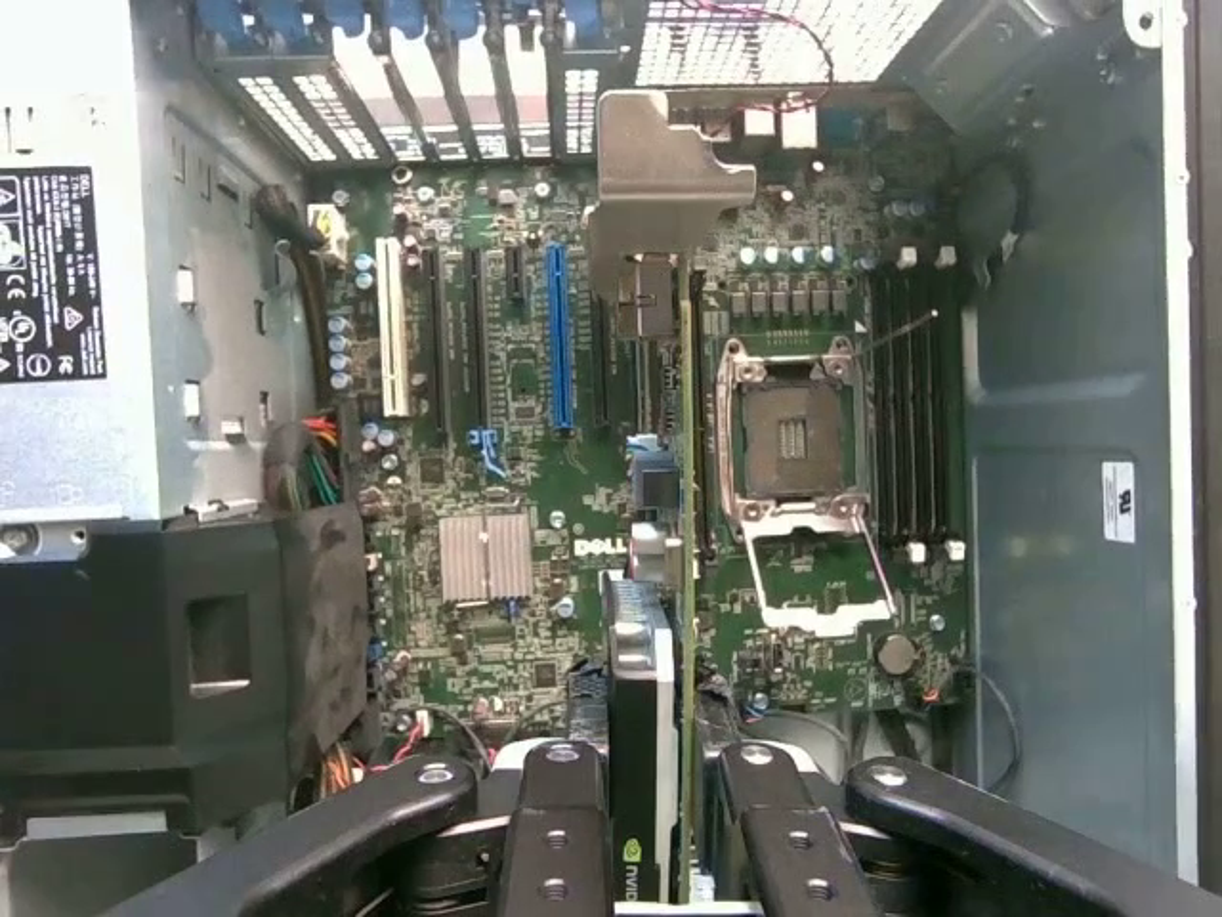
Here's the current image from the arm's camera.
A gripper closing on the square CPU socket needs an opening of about 5.1 centimetres.
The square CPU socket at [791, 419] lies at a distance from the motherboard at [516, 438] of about 14.0 centimetres.
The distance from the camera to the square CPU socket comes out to 38.4 centimetres.
